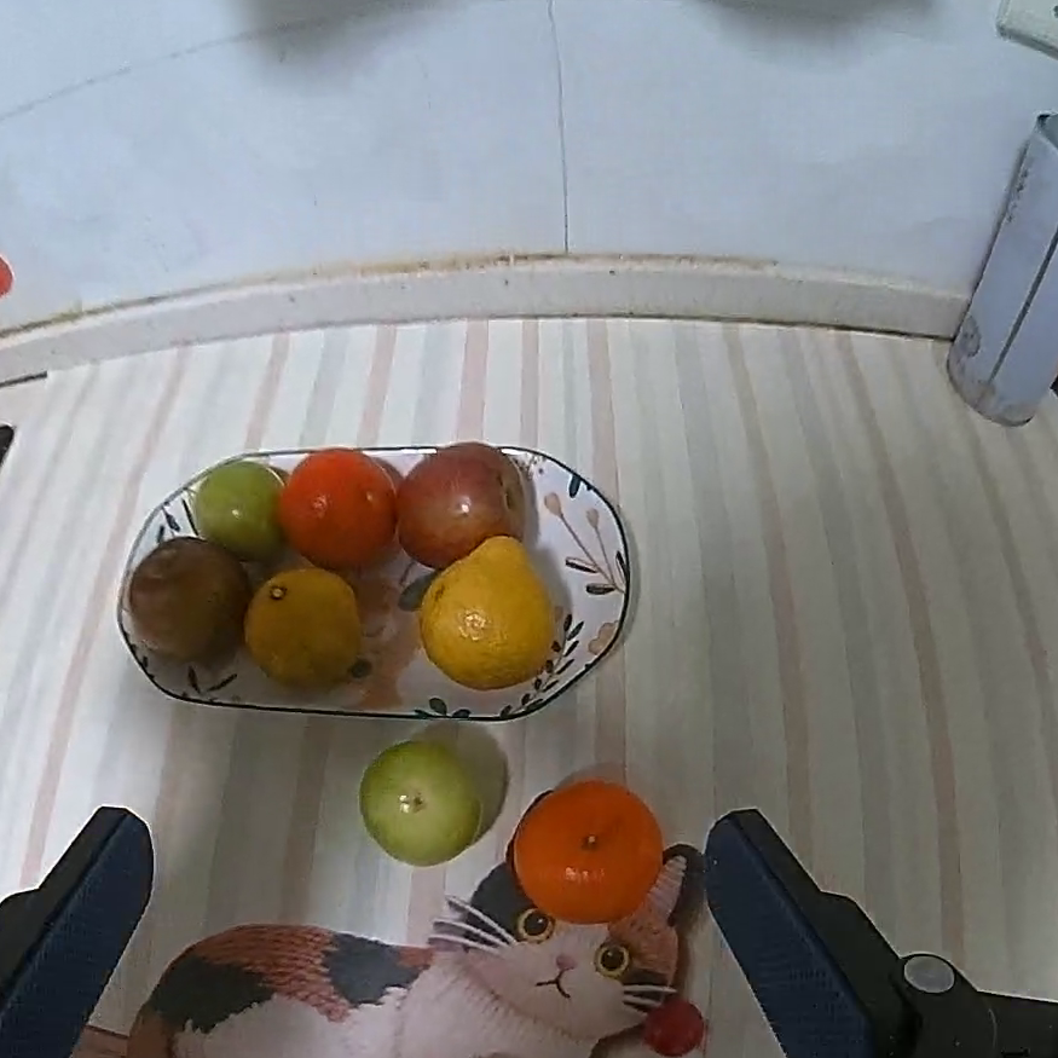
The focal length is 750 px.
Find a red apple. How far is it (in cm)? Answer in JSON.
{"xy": [461, 496], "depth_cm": 35.0}
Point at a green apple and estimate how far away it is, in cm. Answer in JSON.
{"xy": [420, 796], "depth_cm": 29.6}
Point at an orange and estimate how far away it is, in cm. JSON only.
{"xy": [588, 850], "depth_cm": 28.4}
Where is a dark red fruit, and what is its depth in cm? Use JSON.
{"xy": [675, 1030], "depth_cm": 26.9}
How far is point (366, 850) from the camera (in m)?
0.345
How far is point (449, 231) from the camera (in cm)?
44.6
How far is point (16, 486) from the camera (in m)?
0.502
